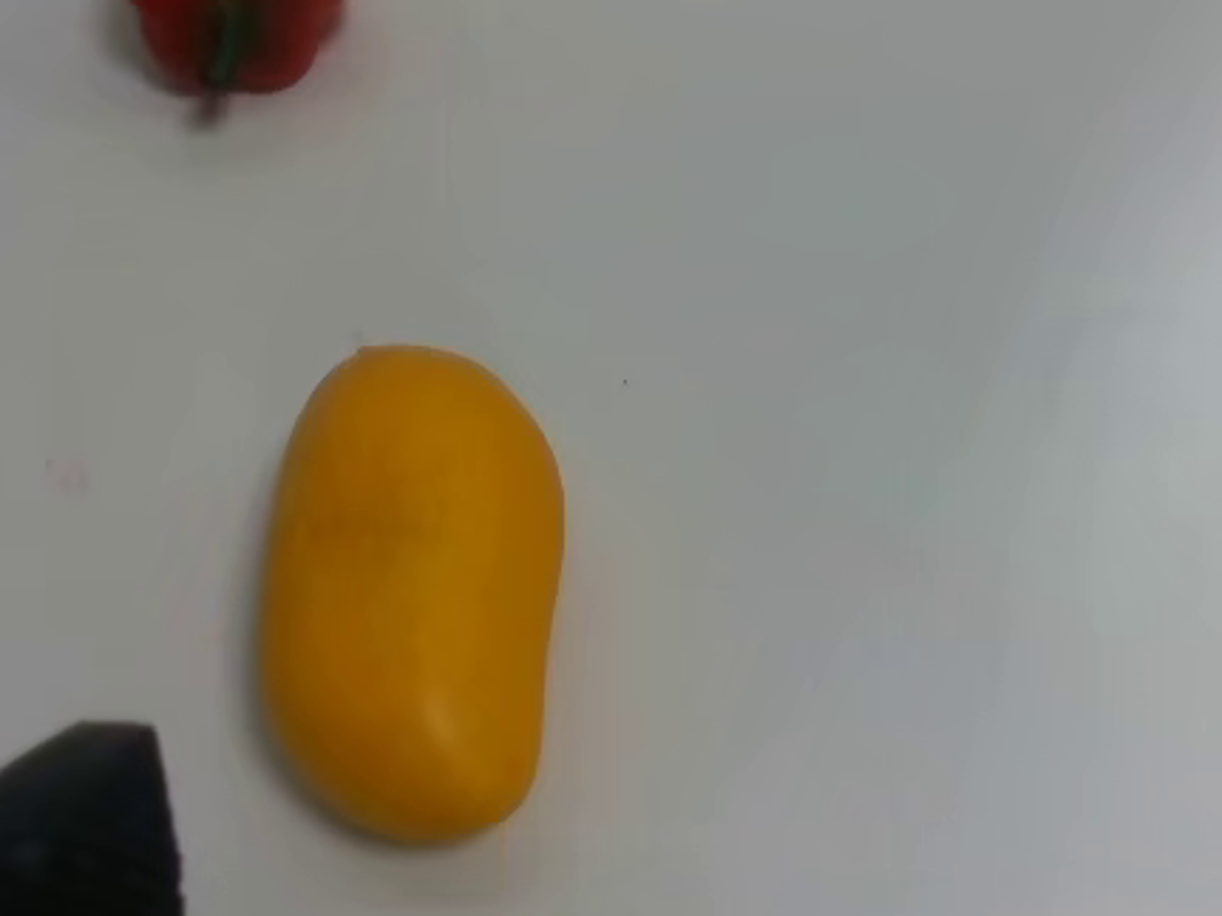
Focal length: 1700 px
| the mango at (409,594) - width | 65 mm |
| the mango at (409,594) major axis length | 114 mm |
| measured depth of the mango at (409,594) | 364 mm |
